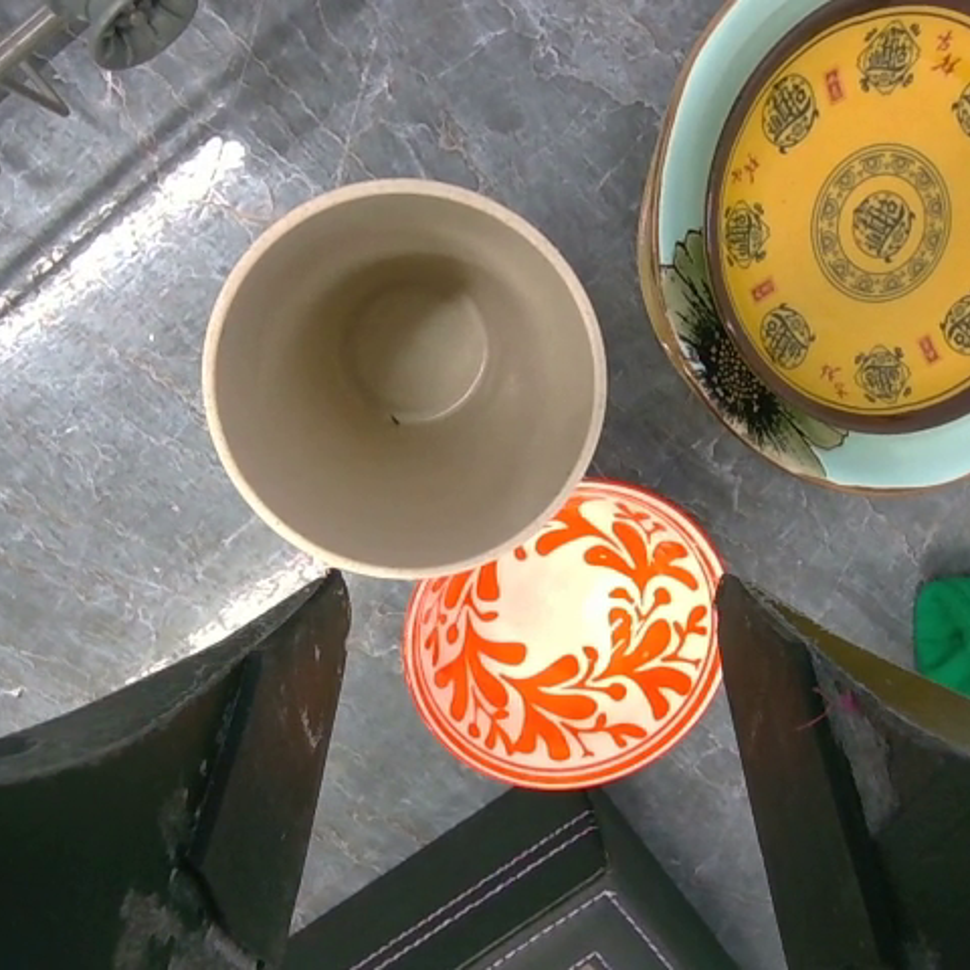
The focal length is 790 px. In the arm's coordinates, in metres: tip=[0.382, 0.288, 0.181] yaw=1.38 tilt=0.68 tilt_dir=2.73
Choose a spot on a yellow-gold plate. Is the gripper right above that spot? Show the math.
Yellow-gold plate: at (906, 186)
Spot straight below the gripper: (505, 543)
Gap right in the image ≈ 0.160 m
Gap up in the image ≈ 0.098 m
Image right, in the arm's axes = (cos(yaw), sin(yaw)) = (cos(1.38), sin(1.38)) = (0.190, 0.982)
Image up, in the arm's axes = (-sin(yaw), cos(yaw)) = (-0.982, 0.190)
Move = gap right × image right + gap up × image up = 0.160 × (0.190, 0.982) + 0.098 × (-0.982, 0.190) = (-0.066, 0.176) m
New position = tip + move = (0.382, 0.288) + (-0.066, 0.176) = (0.316, 0.464) m
Length of the move = √((-0.066)² + 0.176²) = 0.188 m
Lined up (within 0.02 m)? 0.188 ≥ 0.02, so no
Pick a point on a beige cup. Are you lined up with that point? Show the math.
Beige cup: at (405, 348)
Spot straight below the gripper: (505, 543)
Gap right in the image ≈ -0.021 m
Gap up in the image ≈ 0.042 m
Image right, in the arm's axes = (cos(yaw), sin(yaw)) = (cos(1.38), sin(1.38)) = (0.190, 0.982)
Image up, in the arm's axes = (-sin(yaw), cos(yaw)) = (-0.982, 0.190)
Move = gap right × image right + gap up × image up = -0.021 × (0.190, 0.982) + 0.042 × (-0.982, 0.190) = (-0.045, -0.013) m
New position = tip + move = (0.382, 0.288) + (-0.045, -0.013) = (0.337, 0.275) m
Length of the move = √((-0.045)² + (-0.013)²) = 0.047 m
Lined up (within 0.02 m)? 0.047 ≥ 0.02, so no
